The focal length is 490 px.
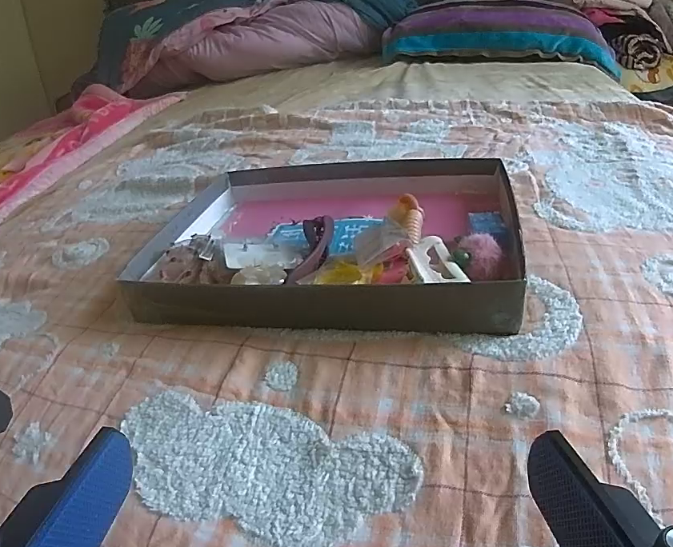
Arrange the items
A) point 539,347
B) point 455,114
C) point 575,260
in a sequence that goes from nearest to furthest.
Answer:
point 539,347, point 575,260, point 455,114

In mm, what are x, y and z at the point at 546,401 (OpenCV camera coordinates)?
(118, 71, 251)

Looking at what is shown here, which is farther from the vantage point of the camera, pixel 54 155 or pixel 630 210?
pixel 54 155

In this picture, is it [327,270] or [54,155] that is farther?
[54,155]

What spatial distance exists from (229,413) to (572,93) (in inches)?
34.61

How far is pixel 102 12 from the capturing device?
2232 millimetres

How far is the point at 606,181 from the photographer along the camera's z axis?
19.23 inches

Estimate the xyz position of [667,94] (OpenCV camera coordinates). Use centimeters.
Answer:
(109.9, -61.0, 128.7)

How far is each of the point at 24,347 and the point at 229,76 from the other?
122.6cm

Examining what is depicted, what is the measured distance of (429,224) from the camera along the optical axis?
1.442 feet

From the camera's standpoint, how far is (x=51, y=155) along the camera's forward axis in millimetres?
915

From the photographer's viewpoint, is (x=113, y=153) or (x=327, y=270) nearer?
(x=327, y=270)

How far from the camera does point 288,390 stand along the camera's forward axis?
293 millimetres

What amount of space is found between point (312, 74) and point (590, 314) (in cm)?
115.3

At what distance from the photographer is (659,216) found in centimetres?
40.1

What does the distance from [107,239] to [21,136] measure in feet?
4.30

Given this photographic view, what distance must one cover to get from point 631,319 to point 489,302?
0.11 m

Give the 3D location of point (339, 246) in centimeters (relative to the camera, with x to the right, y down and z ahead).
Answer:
(0.3, -2.3, 42.5)

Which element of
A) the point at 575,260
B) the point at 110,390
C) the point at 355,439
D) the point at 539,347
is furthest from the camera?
the point at 575,260

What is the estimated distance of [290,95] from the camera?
1.07m

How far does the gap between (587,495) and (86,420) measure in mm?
305

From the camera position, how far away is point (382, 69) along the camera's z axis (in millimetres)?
1167

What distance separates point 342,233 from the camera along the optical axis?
1.451 ft
